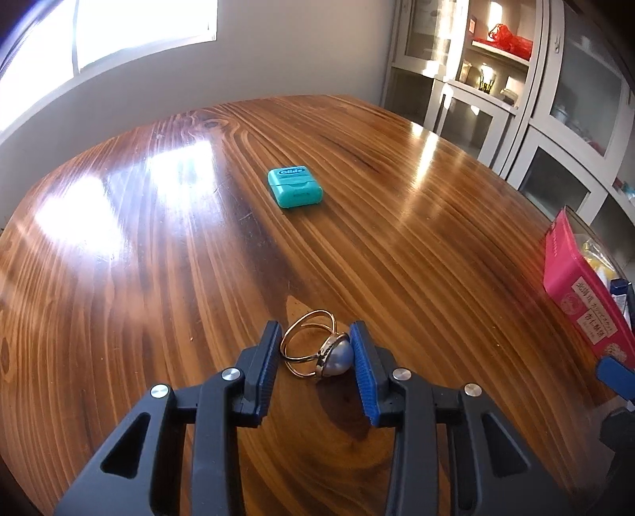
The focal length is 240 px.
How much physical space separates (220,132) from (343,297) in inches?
13.41

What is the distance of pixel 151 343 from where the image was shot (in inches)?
4.68

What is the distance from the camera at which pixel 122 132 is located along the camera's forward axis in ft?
2.31

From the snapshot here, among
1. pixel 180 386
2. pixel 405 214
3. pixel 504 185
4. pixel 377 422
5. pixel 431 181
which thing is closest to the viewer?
pixel 377 422

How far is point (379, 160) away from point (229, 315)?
0.869 feet

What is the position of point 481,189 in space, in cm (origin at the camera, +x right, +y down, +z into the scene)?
(25.0, -11.2, 28.6)

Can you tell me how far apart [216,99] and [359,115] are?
0.79 m

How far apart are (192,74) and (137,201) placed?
3.125 feet

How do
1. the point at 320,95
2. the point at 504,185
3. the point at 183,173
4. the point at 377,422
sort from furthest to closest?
the point at 320,95
the point at 504,185
the point at 183,173
the point at 377,422

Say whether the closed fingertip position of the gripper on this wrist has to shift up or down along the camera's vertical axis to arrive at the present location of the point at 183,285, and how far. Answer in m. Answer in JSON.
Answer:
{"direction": "up", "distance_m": 0.021}

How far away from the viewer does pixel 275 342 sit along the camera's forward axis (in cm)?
10.1

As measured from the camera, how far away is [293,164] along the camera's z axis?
0.26 meters

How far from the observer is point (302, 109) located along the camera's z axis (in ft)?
1.46

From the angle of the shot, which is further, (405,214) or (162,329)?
(405,214)

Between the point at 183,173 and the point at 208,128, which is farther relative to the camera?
the point at 208,128

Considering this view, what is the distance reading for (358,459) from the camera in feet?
0.29

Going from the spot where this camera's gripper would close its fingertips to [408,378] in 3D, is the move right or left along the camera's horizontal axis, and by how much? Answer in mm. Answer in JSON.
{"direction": "right", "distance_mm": 33}

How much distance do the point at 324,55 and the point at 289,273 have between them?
1286 mm

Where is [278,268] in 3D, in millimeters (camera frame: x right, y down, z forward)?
(-24, 3, 164)

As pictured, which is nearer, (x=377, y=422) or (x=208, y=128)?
(x=377, y=422)

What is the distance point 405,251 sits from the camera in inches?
7.23

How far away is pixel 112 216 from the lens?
19.1 cm

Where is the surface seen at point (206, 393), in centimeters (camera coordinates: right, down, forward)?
(-3.4, 4.1, 6.5)

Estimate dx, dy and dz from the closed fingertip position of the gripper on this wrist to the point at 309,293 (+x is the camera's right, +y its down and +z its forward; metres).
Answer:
(-0.002, -0.017, 0.022)

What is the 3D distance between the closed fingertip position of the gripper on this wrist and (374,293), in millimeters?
50

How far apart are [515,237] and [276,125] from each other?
394mm

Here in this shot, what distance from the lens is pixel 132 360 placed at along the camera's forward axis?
109mm
